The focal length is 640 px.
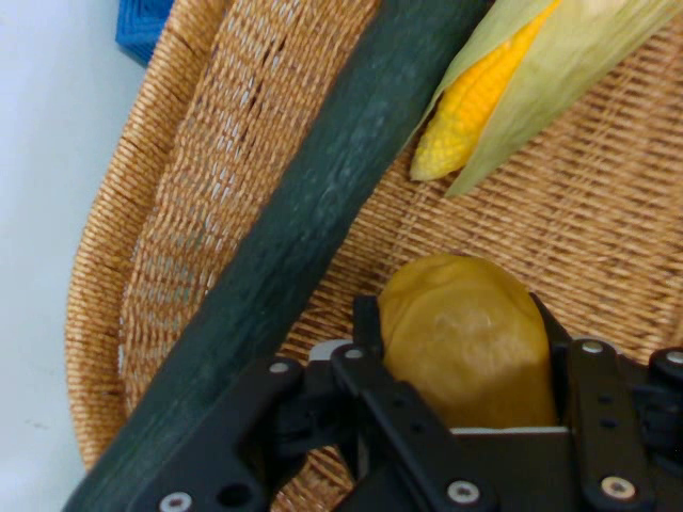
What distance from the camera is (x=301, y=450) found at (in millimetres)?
140

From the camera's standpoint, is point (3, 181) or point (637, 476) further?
point (3, 181)

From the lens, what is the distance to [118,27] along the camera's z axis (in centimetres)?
49.1

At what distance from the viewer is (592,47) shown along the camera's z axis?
0.731ft

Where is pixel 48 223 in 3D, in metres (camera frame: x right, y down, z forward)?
(-0.201, -0.022, 0.445)

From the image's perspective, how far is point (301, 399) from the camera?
13.8cm

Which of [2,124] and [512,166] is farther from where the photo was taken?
[2,124]

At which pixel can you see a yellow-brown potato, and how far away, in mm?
(466,339), 154 mm

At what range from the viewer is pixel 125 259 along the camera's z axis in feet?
0.87

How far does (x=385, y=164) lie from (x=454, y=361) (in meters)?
0.12

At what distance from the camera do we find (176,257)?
0.28m

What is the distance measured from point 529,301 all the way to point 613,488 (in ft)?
0.26

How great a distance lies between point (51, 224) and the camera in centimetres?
44.6

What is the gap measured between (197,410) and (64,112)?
12.42 inches

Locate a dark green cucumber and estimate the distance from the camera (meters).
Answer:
(310, 234), 0.243 meters

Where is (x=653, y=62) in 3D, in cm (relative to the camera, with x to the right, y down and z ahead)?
(12.9, -8.0, 27.0)

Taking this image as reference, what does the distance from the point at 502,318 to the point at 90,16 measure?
1.422 ft

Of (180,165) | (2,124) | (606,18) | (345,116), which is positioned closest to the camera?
(606,18)

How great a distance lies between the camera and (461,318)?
156 mm
